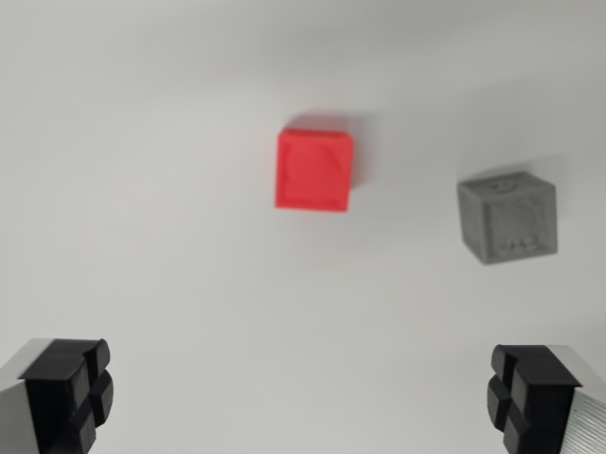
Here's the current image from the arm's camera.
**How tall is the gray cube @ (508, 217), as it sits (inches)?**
2.0

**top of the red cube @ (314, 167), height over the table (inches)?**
2.1

